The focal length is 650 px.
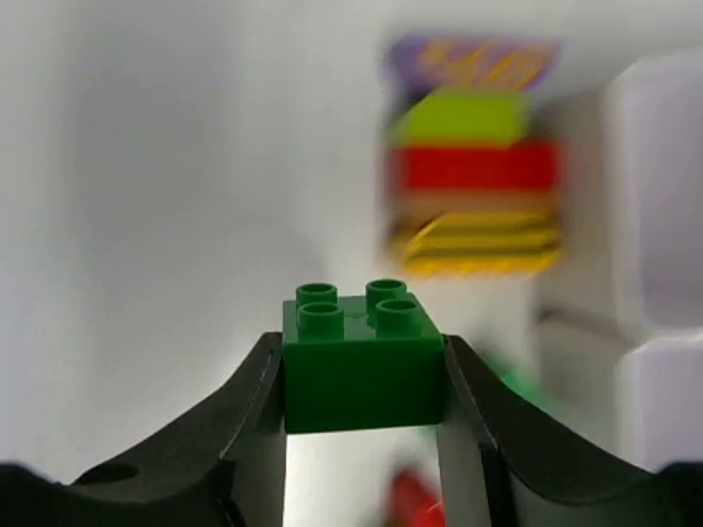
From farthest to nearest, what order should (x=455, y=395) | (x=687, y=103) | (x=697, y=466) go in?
(x=687, y=103), (x=455, y=395), (x=697, y=466)

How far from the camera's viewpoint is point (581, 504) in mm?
47

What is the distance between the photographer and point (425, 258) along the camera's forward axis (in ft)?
0.805

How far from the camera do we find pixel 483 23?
0.904 feet

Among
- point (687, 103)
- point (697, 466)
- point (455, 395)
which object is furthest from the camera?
point (687, 103)

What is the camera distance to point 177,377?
0.258 meters

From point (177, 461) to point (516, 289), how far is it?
229mm

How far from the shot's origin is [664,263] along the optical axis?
0.233 meters

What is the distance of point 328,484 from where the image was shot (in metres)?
0.274

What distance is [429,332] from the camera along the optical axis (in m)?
0.128

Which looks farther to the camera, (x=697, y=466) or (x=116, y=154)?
(x=116, y=154)

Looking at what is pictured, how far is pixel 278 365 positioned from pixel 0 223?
0.167 m

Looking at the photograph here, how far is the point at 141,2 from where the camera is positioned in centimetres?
24.6

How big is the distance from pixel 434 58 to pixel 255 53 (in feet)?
0.231

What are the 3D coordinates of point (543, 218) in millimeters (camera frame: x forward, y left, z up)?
(254, -76, 18)

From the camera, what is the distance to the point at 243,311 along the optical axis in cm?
26.2

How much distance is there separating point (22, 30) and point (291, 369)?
18.9 cm

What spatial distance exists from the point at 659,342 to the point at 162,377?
0.184m

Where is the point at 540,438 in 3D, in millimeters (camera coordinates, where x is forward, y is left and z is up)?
(85, -25, -23)

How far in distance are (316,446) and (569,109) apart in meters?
0.167

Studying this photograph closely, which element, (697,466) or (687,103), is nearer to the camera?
(697,466)

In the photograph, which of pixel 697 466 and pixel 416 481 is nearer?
pixel 697 466

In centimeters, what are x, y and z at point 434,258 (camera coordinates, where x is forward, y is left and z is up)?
(24.6, -3.1, 0.2)
